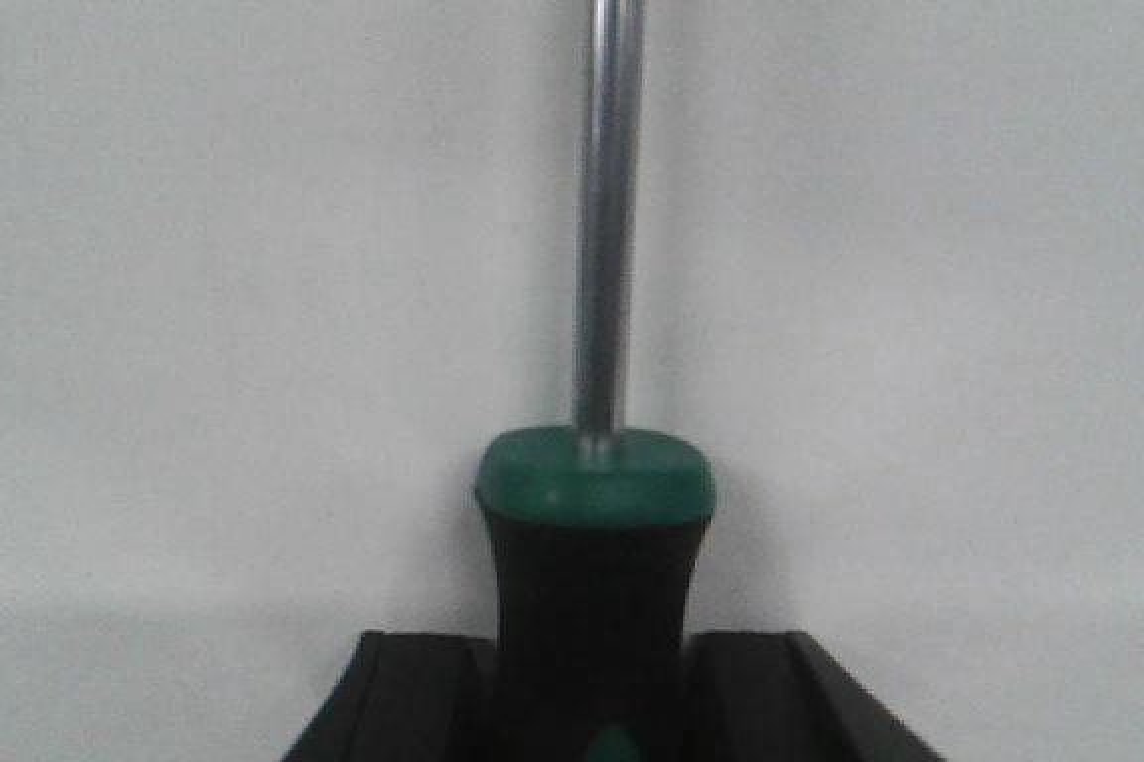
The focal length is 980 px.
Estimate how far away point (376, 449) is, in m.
0.127
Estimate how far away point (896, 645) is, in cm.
13.3
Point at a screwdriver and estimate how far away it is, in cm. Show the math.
Location: (598, 505)
Edge pixels: (477, 478), (709, 473)
Span in pixels = √((709 - 477)² + (478 - 473)²) = 232 px
Physical span ≈ 2.3 cm
Distance = focal length × physical span / span in pixels = 980 × 2.3 / 232 = 9.7 cm
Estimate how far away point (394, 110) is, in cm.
11.9
